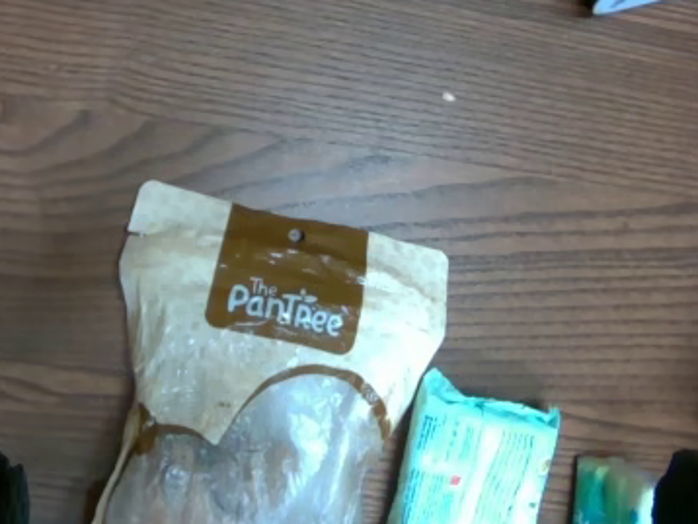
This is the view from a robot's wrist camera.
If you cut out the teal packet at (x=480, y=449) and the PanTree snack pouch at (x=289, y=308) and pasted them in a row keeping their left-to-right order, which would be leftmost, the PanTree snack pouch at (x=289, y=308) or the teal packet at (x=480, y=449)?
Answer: The PanTree snack pouch
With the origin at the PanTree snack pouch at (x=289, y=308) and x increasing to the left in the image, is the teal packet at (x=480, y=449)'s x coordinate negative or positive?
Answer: Negative
